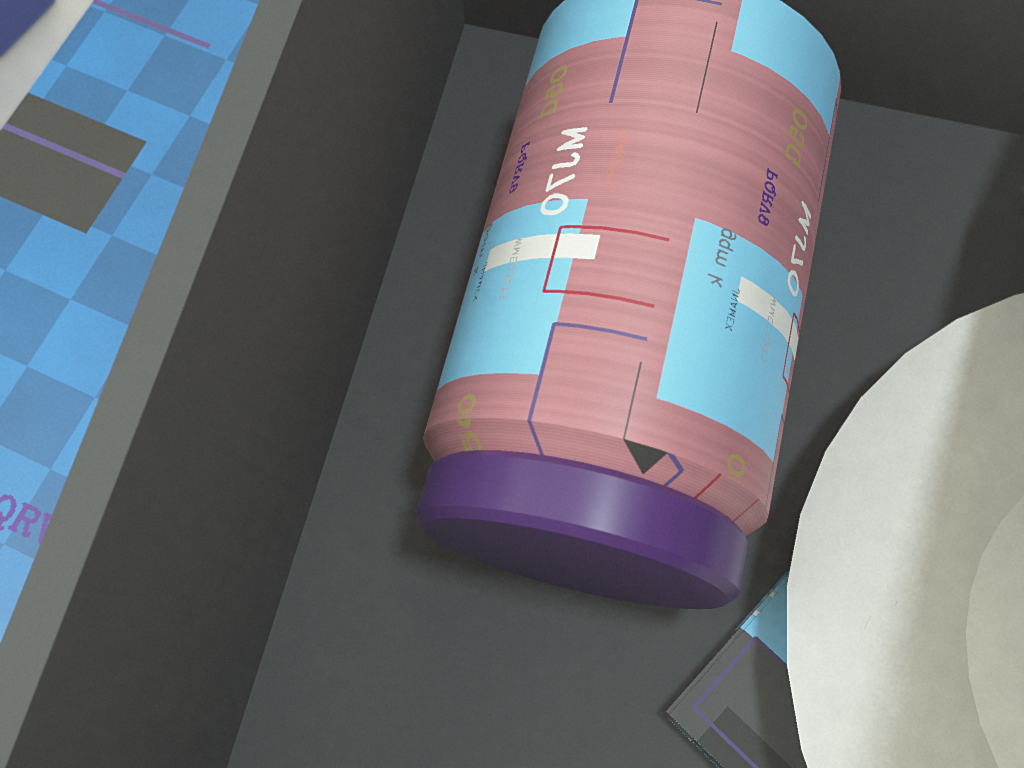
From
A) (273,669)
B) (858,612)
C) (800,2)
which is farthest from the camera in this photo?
(800,2)

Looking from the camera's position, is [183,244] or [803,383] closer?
[183,244]

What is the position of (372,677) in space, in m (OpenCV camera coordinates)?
(-0.036, 0.075, 0.261)

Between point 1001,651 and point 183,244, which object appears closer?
point 183,244

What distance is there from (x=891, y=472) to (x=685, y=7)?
0.404 feet

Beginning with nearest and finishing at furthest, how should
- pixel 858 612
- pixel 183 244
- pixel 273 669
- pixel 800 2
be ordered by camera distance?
pixel 183 244 < pixel 858 612 < pixel 273 669 < pixel 800 2

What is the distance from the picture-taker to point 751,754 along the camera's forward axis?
0.245m

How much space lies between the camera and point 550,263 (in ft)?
0.706

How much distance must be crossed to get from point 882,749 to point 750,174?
0.131m

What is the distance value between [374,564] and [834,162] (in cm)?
18.1

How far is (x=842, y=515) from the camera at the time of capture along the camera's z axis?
9.76 inches

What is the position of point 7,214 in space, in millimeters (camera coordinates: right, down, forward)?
(-154, -52, 310)

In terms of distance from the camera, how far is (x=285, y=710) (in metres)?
0.259

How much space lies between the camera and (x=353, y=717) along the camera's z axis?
258mm

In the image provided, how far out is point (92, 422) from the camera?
0.162 metres

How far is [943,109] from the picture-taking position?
0.309 m

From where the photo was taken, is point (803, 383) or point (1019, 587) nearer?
point (1019, 587)

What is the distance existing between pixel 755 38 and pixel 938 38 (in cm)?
8.4

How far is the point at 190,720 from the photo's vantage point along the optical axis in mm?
219

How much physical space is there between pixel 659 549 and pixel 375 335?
0.412 ft

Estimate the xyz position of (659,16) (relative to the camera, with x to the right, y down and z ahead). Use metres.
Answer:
(0.034, -0.084, 0.231)

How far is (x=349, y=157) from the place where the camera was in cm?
23.9

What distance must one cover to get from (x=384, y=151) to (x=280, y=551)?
0.107 metres
